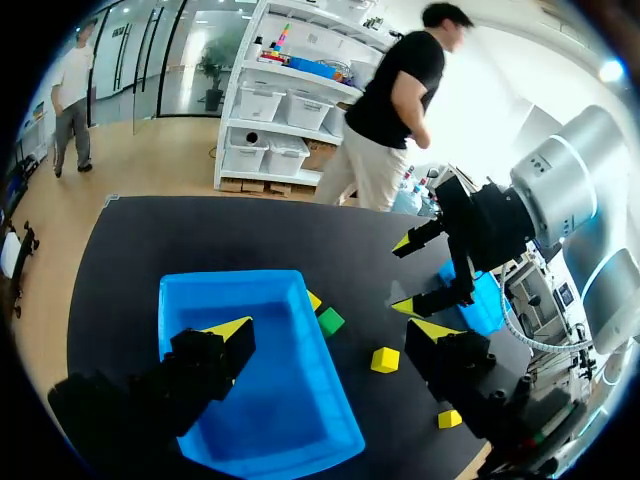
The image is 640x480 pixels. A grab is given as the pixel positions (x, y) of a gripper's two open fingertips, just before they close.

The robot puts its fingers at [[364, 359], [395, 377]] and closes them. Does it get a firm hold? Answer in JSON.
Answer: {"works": true}

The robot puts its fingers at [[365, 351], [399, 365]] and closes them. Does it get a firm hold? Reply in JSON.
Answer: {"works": true}

